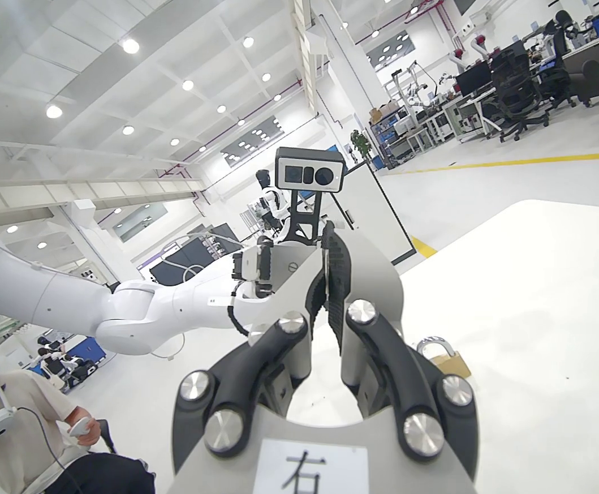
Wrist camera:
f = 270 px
Query: Quick one: how much further out is pixel (121, 394) than pixel (330, 190), in metres? No need to be exact.
Result: 3.1 m
Query: I want to know how far the brass padlock is from the camera. Give it in metres. No need to be exact. (Use 'N/A' if it's out of view.)
Result: 0.3 m
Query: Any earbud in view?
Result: nope
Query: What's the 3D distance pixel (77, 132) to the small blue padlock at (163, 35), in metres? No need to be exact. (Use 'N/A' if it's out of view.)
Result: N/A
